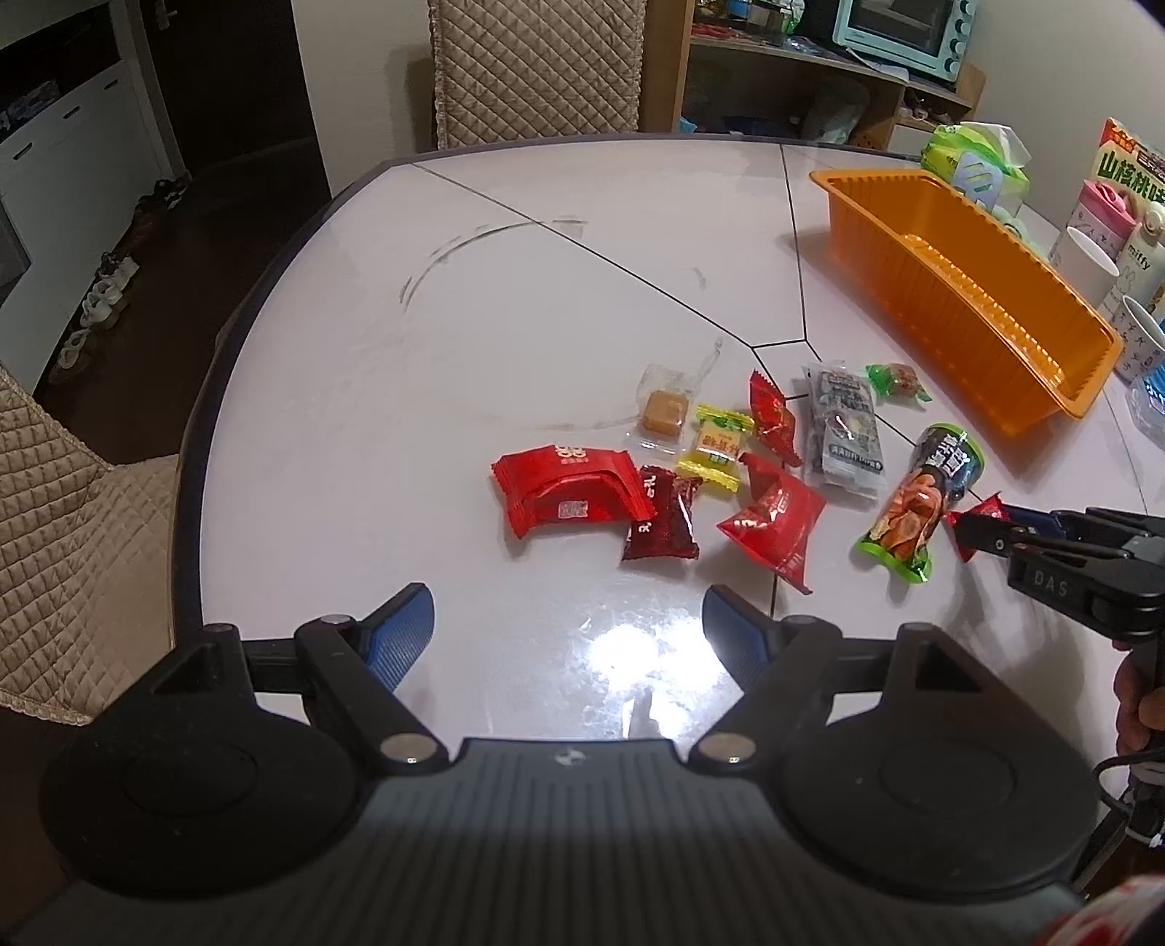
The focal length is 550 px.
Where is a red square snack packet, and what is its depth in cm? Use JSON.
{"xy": [547, 484], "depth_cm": 23.8}
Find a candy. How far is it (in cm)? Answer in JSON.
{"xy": [721, 435], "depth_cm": 27.1}
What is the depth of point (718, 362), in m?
0.322
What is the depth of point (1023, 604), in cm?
22.7
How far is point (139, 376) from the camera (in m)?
1.294
